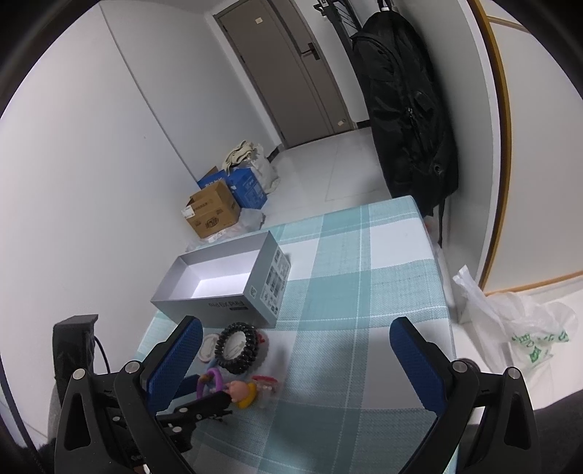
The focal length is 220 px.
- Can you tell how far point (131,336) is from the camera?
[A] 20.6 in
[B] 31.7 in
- B
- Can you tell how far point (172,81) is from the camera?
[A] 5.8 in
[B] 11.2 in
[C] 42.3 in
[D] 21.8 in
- C
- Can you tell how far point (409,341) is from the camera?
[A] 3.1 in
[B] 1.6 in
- A
